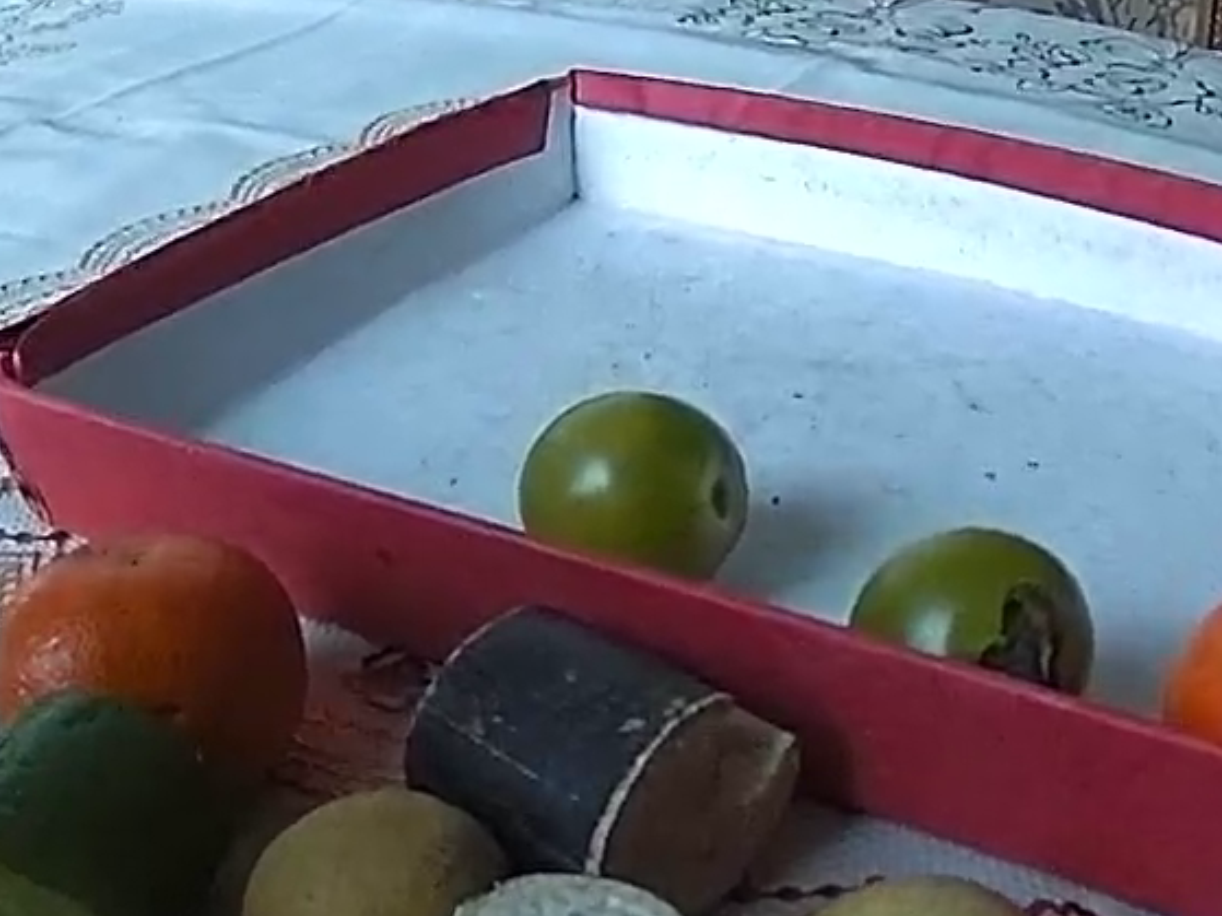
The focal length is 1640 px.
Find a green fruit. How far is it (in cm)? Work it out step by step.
Position in the image: (637, 475)
Edges: (527, 451), (746, 503)
Span in the image = √((746 − 527)² + (503 − 451)²) = 225 px
Actual span ≈ 3.4 cm
Depth = focal length × actual span ÷ span in the image = 1640 × 3.4 ÷ 225 = 24.8 cm
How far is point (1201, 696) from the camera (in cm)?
19.7
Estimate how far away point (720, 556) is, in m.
0.248
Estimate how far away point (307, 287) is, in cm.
33.3
